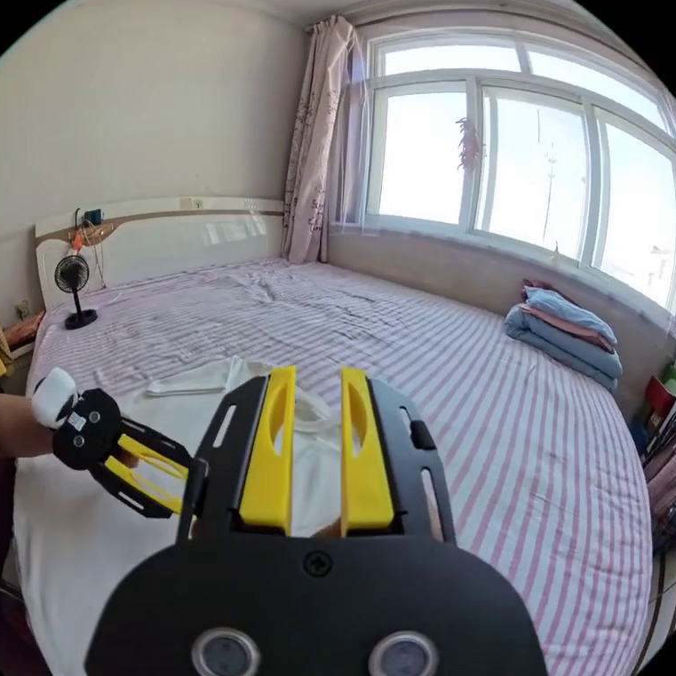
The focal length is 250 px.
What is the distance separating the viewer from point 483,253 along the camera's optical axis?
5.338 ft

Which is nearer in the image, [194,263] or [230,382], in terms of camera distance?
[230,382]

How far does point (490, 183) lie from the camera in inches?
67.12

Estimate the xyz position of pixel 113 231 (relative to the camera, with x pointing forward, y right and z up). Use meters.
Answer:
(1.253, -1.564, 0.832)

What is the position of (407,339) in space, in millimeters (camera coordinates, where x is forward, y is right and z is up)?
(990, 279, -3)

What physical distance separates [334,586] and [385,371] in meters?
0.733

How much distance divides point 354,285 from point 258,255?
1.143 meters

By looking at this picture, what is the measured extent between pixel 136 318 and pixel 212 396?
84.9 centimetres

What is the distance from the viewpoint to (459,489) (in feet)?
1.258

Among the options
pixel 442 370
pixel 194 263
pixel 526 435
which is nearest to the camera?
pixel 526 435

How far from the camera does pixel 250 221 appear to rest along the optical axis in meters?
2.159

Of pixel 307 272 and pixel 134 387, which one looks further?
pixel 307 272

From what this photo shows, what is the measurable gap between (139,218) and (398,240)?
2030 millimetres

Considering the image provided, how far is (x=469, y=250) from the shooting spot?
1.684 metres

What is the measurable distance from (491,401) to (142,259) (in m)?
2.241

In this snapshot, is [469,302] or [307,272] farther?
[307,272]

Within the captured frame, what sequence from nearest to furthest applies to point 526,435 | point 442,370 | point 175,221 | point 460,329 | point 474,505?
1. point 474,505
2. point 526,435
3. point 442,370
4. point 460,329
5. point 175,221

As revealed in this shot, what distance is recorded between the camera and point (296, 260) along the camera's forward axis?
2416mm

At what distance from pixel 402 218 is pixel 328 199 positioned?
72.9 cm

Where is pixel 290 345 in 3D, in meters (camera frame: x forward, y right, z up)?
(0.867, -0.168, -0.026)

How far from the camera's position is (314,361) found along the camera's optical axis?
2.557ft

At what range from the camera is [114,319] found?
3.175ft

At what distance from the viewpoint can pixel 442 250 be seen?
5.927 ft
